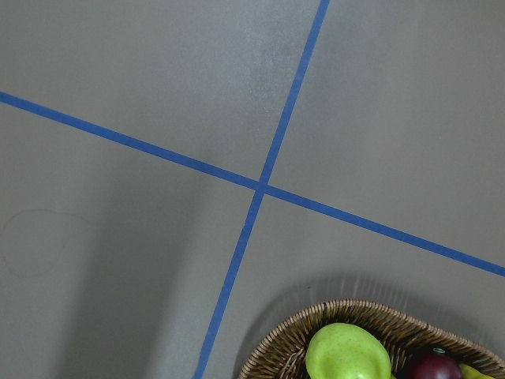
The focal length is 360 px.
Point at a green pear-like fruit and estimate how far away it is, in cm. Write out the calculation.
Pixel: (342, 350)
Edge pixels: (307, 350), (386, 350)
Size in the image = 386 - 307 = 79 px
Physical size ~ 7.1 cm
Distance = focal length * physical size / size in the image = 360 * 7.1 / 79 = 32.4 cm
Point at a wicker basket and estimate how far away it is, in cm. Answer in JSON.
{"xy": [278, 358], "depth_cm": 35.9}
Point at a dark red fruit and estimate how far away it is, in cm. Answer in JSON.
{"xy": [432, 363], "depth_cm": 34.0}
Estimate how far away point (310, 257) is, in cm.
38.8
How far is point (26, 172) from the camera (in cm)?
36.7
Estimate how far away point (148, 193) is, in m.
0.378
